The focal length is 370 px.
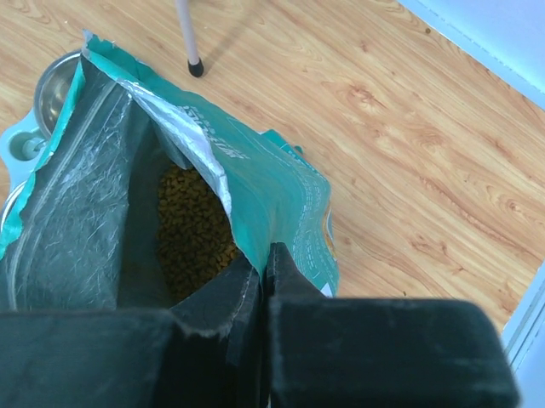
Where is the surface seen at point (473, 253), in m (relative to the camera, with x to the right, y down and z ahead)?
(0.290, 0.072, 0.517)

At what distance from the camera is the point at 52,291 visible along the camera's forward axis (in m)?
0.144

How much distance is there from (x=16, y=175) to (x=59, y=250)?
35.2 cm

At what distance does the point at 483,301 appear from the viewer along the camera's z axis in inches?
20.29

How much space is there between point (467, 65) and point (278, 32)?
0.285 m

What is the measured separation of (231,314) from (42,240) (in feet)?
0.338

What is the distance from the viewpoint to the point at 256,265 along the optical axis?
110 mm

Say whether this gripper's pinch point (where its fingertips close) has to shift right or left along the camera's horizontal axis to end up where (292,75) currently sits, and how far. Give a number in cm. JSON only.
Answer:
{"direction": "right", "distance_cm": 3.0}

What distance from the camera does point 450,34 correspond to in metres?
0.532

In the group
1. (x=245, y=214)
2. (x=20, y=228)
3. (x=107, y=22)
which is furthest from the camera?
(x=107, y=22)

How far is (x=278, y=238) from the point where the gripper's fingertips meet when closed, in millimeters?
6

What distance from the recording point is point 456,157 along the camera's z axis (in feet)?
1.714

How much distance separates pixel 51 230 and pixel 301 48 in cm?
45.3

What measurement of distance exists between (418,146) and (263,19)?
0.934ft

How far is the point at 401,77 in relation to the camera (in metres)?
0.522

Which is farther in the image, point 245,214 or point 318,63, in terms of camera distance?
point 318,63

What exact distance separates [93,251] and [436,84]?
1.724ft

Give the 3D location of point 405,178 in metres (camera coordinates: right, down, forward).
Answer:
(0.190, -0.037, 0.515)

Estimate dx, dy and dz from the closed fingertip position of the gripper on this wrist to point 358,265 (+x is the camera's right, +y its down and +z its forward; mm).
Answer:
(120, 68, 354)

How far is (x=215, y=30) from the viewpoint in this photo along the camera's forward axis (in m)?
0.504

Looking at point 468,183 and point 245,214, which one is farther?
point 468,183

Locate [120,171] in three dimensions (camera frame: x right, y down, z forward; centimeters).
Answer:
(-6.3, -1.4, 15.2)

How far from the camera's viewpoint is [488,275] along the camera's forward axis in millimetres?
518

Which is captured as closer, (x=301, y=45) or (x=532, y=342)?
(x=301, y=45)

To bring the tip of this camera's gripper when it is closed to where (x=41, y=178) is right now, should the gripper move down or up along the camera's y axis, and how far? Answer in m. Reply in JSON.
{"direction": "up", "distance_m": 0.026}

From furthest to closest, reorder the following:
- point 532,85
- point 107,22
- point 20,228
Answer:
point 532,85 > point 107,22 > point 20,228

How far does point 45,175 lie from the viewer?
5.38 inches
